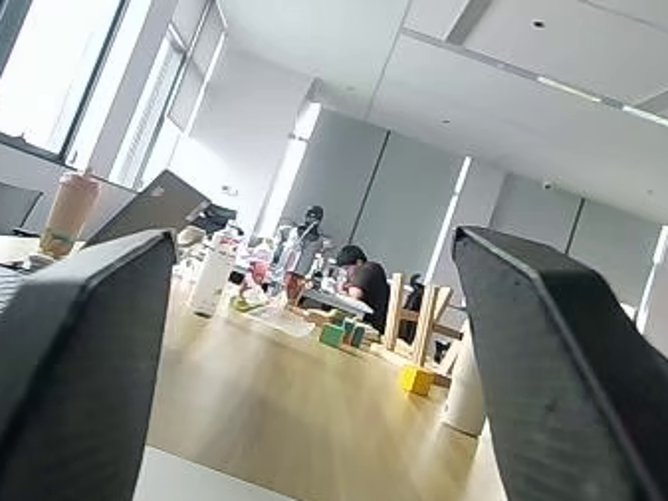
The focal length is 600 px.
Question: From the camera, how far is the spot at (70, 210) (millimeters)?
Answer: Roughly 1082 millimeters.

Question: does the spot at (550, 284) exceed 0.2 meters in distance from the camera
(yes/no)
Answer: No.

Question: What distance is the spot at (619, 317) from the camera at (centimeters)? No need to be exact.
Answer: Roughly 7 centimeters.

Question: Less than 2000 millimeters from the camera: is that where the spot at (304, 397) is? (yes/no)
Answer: Yes.

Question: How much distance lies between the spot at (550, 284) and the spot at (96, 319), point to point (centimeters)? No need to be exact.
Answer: Roughly 5 centimeters.

